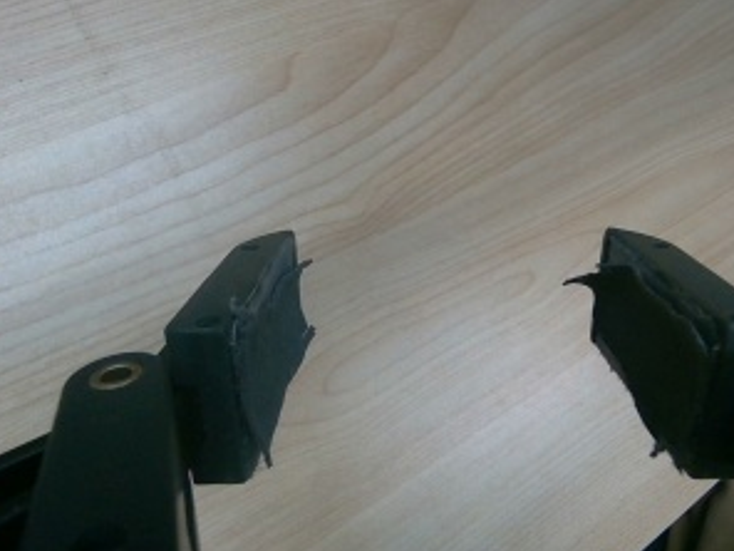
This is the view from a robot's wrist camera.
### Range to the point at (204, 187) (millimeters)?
around 212 mm

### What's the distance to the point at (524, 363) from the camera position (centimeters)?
around 22.4 cm

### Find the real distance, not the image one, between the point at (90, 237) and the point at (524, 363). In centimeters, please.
around 17.6 cm

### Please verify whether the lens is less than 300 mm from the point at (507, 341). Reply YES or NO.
YES

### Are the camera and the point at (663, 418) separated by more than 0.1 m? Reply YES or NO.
NO

